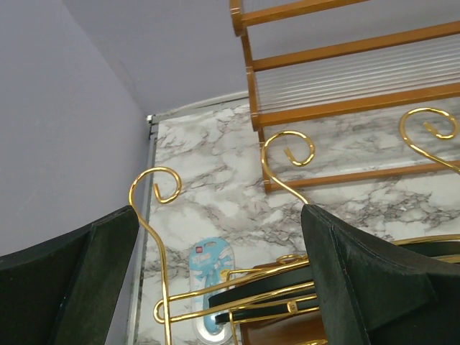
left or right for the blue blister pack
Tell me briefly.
Going by the photo, left.

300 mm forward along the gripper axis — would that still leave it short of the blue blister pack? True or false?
False.

